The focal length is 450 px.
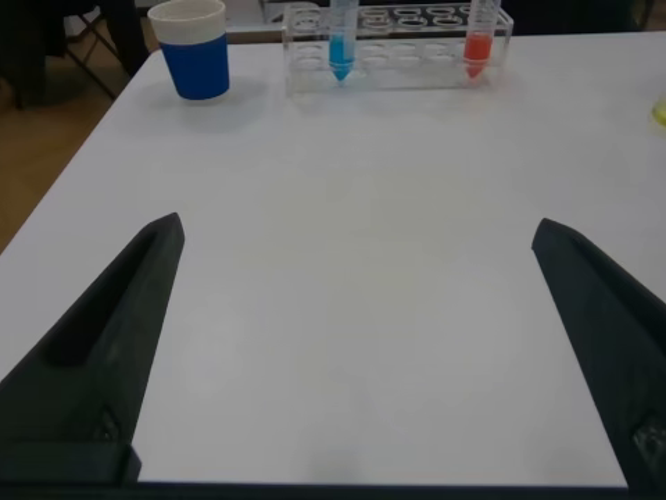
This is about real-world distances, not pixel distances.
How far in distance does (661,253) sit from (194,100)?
1.493ft

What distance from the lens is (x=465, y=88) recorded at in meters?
0.509

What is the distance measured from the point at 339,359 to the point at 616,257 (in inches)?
8.30

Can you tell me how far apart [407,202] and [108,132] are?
312mm

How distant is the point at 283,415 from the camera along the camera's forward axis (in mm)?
234

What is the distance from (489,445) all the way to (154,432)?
169 mm

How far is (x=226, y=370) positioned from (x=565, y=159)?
342 mm

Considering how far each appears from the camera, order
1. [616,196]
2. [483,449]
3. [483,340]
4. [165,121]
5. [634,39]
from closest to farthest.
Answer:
[483,449] → [483,340] → [616,196] → [165,121] → [634,39]

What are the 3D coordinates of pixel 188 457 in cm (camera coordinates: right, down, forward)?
(-7.2, 10.2, 21.8)

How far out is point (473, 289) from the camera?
11.61 inches

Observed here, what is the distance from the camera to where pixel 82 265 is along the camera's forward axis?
0.314 metres

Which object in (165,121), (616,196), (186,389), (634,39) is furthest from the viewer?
(634,39)

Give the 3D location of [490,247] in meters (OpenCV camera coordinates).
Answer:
(0.112, -0.002, 0.323)

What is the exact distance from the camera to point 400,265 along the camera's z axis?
0.311 m

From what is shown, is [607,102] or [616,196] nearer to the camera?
[616,196]

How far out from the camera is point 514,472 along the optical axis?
0.699 ft

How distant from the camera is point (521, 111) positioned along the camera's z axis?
469mm

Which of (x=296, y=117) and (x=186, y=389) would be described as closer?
(x=186, y=389)

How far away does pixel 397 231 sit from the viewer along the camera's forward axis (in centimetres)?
33.7

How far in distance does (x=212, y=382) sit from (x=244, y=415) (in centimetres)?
2.8

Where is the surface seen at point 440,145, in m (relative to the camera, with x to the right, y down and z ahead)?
(0.101, -0.099, 0.423)

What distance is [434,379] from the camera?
249 mm
